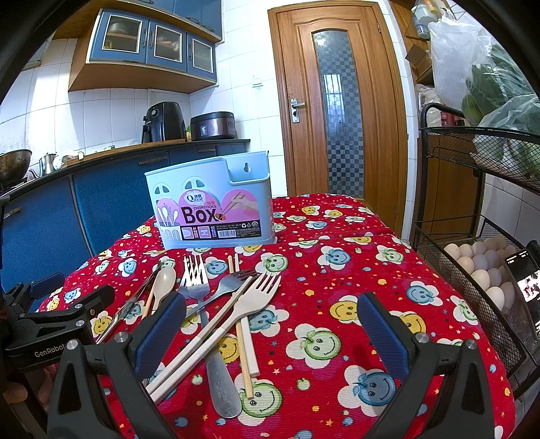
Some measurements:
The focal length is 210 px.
1. the surface at (177, 91) vs the surface at (174, 202), which is further away
The surface at (177, 91) is further away.
2. the surface at (422, 266) vs the surface at (278, 69), which is further away
The surface at (278, 69) is further away.
3. the surface at (179, 332) vs the surface at (257, 227), which is further away
The surface at (257, 227) is further away.
4. Give an estimate of the distance between the surface at (179, 332) and the surface at (174, 202).
Just about 18.7 centimetres.
5. Need depth of the surface at (127, 235) from the camera.
Its depth is about 43.1 centimetres.
